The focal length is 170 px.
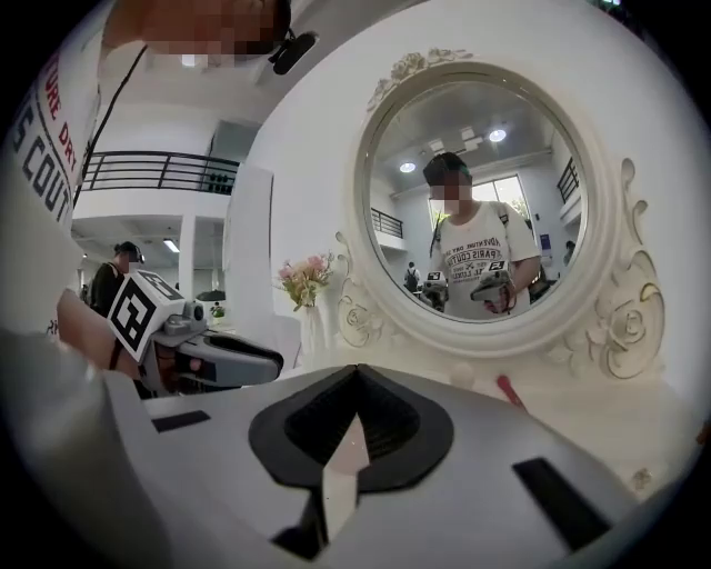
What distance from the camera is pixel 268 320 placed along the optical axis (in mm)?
1027

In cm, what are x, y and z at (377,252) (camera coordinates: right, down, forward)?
(4.9, -7.2, 39.6)

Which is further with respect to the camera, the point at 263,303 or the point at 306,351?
the point at 263,303

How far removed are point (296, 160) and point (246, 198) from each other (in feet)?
1.535

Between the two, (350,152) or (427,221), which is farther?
(350,152)

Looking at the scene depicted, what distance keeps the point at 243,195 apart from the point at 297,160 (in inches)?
19.22

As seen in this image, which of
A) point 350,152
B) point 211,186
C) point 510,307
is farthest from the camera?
point 211,186

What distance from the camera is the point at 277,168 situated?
100.2 cm

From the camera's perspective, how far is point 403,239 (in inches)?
14.27

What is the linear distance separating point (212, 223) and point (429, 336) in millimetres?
3922

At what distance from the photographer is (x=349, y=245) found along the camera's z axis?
42.1cm

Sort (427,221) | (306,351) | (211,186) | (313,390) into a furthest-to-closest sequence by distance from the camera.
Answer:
1. (211,186)
2. (306,351)
3. (427,221)
4. (313,390)

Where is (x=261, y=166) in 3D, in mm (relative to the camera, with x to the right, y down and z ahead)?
(-1022, -1254, 1449)

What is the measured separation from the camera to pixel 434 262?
1.046 ft

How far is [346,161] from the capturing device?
16.32 inches

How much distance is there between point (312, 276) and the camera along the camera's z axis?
460 mm

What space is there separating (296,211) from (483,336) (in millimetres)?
804

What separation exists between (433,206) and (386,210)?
0.384ft

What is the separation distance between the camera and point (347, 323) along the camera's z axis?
1.444 ft

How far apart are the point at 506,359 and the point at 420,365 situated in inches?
6.20

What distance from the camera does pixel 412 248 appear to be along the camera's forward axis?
1.148 ft

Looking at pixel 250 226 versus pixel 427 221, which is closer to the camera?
pixel 427 221

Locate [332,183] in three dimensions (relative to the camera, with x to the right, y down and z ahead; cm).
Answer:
(-7.9, -32.4, 50.0)
